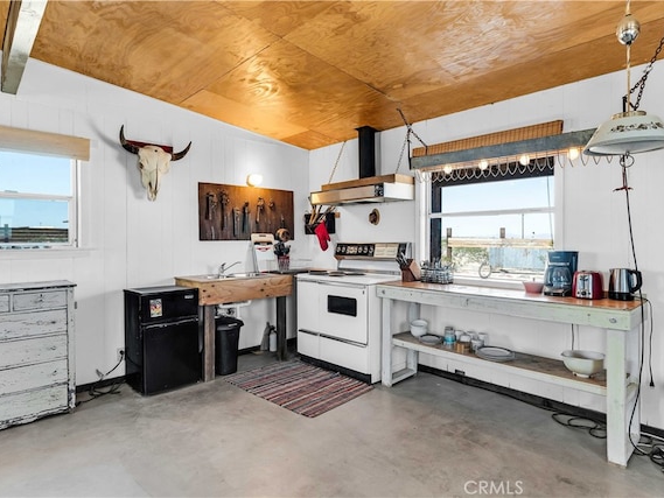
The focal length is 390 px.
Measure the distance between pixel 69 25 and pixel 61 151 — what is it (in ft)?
3.47

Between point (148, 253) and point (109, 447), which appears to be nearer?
point (109, 447)

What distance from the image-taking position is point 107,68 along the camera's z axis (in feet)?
11.6

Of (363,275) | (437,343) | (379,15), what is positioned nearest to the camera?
(379,15)

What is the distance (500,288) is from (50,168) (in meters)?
4.15

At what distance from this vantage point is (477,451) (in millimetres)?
2537

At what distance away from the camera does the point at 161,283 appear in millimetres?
4185

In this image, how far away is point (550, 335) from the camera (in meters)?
3.19

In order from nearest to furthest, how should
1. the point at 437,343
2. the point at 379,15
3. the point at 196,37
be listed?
the point at 379,15 → the point at 196,37 → the point at 437,343

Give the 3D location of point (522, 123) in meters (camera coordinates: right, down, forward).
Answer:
(1.66, -1.10, 3.37)

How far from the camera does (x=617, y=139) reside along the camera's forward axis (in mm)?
1753

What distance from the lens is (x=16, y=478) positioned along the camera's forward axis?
2.36m

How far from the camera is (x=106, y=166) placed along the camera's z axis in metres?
3.84

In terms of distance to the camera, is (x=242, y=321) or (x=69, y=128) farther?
(x=242, y=321)

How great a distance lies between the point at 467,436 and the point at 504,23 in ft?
9.07

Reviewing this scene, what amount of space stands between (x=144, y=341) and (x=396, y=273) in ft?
8.50

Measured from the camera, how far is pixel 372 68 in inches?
126

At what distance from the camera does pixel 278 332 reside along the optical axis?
4568 mm

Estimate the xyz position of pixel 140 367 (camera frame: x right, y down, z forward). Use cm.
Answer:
(-169, 106, 357)

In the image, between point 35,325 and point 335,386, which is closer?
point 35,325

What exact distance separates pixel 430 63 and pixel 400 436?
9.13ft

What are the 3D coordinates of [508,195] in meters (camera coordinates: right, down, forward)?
(1.64, -0.50, 3.60)

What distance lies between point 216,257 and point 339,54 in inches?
103
